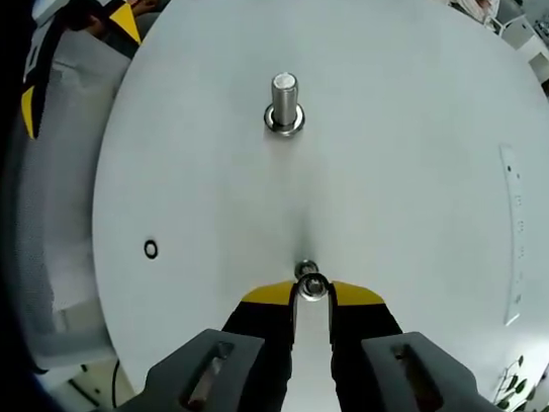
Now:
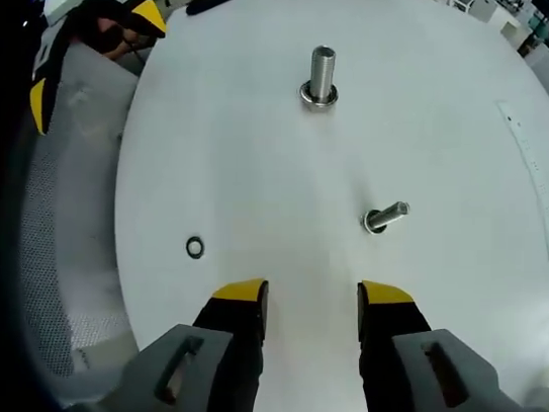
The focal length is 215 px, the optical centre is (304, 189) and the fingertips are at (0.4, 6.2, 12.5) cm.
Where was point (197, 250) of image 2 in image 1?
[152, 252]
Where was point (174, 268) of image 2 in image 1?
[135, 264]
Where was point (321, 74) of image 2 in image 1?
[282, 103]
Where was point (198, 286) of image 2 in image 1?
[154, 283]
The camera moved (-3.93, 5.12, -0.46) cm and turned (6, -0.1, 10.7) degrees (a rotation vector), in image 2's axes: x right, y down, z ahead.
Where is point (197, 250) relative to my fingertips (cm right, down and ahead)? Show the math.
In image 1: (152, 252)
Lens distortion: too large to triangulate
Depth: about 15.6 cm
Right of the camera: about -8.8 cm
Down from the camera: about 5.0 cm
Offset = (right, down, depth) - fingertips = (-8.8, 5.0, 15.6) - (0.4, 6.2, 12.5) = (-9.2, -1.2, 3.1) cm
Between the fingers? no
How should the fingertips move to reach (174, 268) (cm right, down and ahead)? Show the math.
In image 1: (135, 264)
Lens distortion: too large to triangulate
Depth: about 15.0 cm
Right of the camera: about -11.1 cm
Down from the camera: about 6.8 cm
Offset = (right, down, depth) - fingertips = (-11.1, 6.8, 15.0) - (0.4, 6.2, 12.5) = (-11.5, 0.6, 2.5) cm
Between the fingers? no
